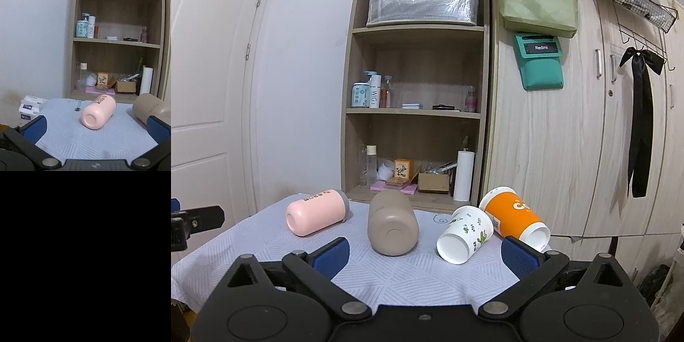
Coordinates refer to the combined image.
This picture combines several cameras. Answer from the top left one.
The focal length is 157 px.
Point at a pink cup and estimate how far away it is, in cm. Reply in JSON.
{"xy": [98, 112], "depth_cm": 34.1}
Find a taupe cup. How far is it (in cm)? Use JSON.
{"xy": [153, 108], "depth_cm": 34.9}
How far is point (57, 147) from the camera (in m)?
0.276
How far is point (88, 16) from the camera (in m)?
0.814
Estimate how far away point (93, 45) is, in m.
1.036
